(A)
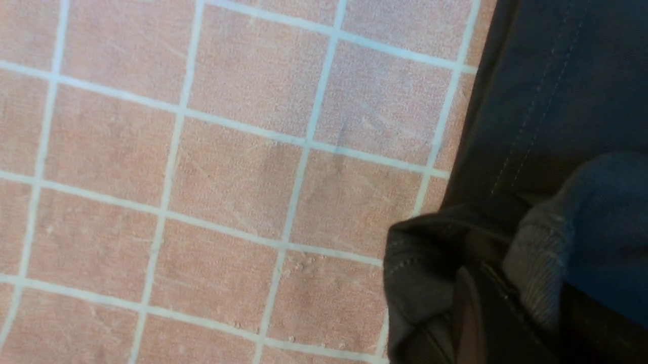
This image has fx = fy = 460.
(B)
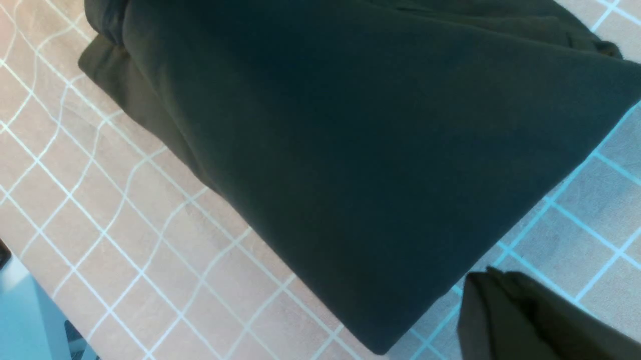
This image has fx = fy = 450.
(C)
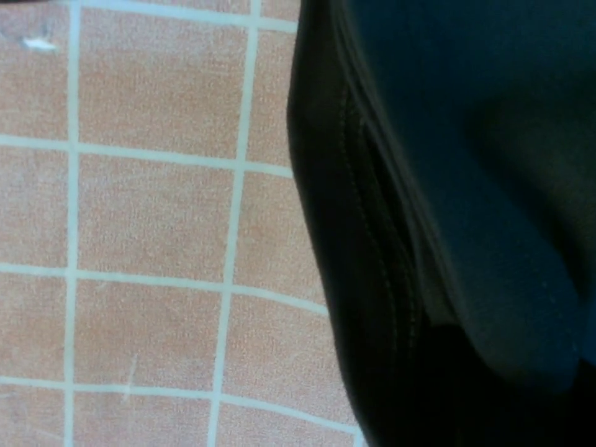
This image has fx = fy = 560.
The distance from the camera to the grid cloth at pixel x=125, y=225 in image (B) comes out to 365 millimetres.
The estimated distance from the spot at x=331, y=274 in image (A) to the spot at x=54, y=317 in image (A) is 110 millimetres.
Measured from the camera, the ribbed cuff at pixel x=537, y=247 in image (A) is 108 millimetres away.
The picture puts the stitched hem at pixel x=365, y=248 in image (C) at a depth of 126 millimetres.
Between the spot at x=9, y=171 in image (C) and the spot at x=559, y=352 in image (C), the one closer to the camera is the spot at x=559, y=352 in image (C).
